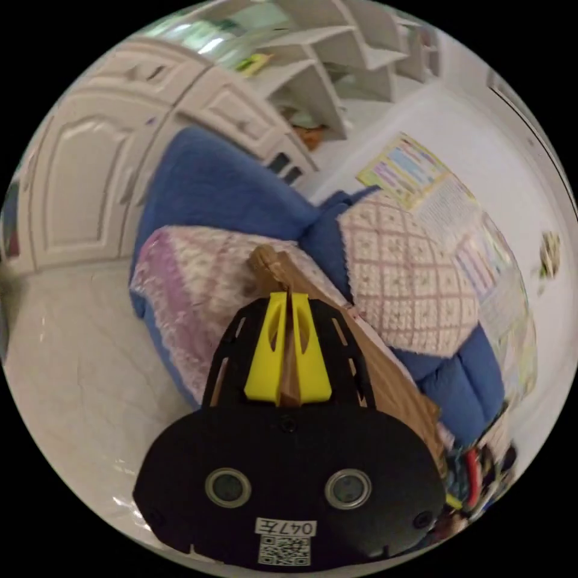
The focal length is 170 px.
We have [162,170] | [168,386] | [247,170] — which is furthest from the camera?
[168,386]

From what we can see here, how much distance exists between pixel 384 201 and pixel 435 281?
758 millimetres

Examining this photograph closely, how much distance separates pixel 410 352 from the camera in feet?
3.504

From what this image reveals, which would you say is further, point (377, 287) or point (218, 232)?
point (377, 287)

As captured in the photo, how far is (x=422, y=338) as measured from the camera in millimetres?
1028

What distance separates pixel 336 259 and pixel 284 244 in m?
0.403

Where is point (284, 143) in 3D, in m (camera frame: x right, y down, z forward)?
(-0.064, -1.249, 1.069)

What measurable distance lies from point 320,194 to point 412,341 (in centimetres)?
190.8

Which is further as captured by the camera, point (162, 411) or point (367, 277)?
point (367, 277)

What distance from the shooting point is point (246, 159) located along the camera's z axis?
508 mm

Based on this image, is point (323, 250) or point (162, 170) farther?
point (323, 250)

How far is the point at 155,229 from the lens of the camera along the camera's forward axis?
0.490 metres

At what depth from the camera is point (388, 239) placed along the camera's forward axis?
1129mm

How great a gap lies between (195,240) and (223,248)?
0.111m

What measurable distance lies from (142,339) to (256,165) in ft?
3.898

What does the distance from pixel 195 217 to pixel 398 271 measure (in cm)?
128.6

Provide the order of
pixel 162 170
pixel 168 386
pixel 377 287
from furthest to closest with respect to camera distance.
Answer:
1. pixel 377 287
2. pixel 168 386
3. pixel 162 170

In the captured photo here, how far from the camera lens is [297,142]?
113.1cm

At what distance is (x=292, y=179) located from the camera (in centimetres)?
152.3

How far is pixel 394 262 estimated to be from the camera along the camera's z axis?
110.9cm

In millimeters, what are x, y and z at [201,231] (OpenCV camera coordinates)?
(-345, -243, 566)

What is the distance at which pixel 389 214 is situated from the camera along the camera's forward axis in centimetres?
114.6

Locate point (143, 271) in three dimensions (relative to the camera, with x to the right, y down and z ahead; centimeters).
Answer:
(-53.7, -8.7, 46.9)
